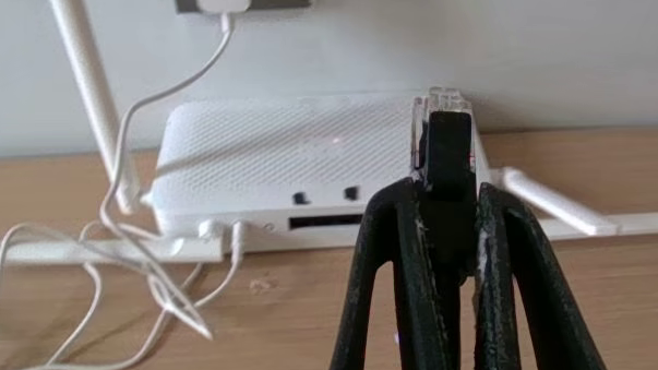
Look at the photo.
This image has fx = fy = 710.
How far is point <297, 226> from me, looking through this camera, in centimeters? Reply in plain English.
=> The camera sees point <297, 226> at a depth of 41.1 cm.
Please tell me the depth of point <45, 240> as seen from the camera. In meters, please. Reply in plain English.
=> Seen from the camera, point <45, 240> lies at a depth of 0.425 m.
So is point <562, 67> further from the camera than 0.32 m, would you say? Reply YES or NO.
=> YES
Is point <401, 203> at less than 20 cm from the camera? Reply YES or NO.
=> YES
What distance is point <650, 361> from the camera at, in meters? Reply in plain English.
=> Looking through the camera, point <650, 361> is about 0.336 m away.
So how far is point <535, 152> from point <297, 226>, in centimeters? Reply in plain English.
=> The straight-line distance between point <535, 152> and point <297, 226> is 17.4 cm.
